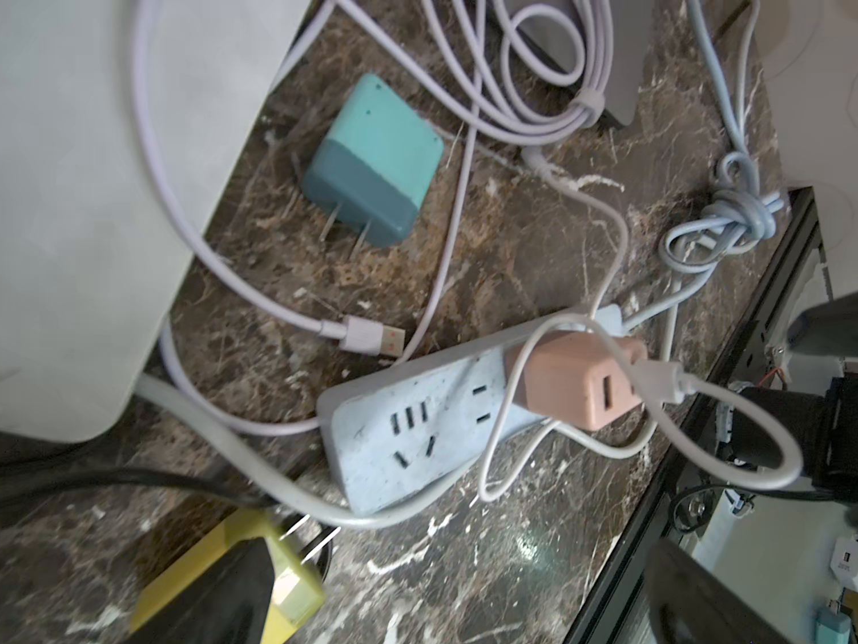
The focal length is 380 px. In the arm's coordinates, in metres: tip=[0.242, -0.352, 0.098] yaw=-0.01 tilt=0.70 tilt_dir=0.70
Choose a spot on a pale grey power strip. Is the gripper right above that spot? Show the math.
Pale grey power strip: pixel (407, 422)
Where the gripper would land: (371, 483)
Error right in the image: about 0.015 m
Error up in the image: about 0.020 m
Image right, in the arm's axes = (cos(yaw), sin(yaw)) = (cos(-0.01), sin(-0.01)) = (1.000, -0.010)
Image up, in the arm's axes = (-sin(yaw), cos(yaw)) = (0.010, 1.000)
Move = error right * image right + error up * image up = 0.015 * (1.000, -0.010) + 0.020 * (0.010, 1.000) = (0.015, 0.020) m
Target = tip + move = (0.242, -0.352) + (0.015, 0.020) = (0.257, -0.332) m
Distance to move = sqrt(0.015^2 + 0.020^2) = 0.025 m
Lined up (within 0.02 m)? 0.025 >= 0.02, so no
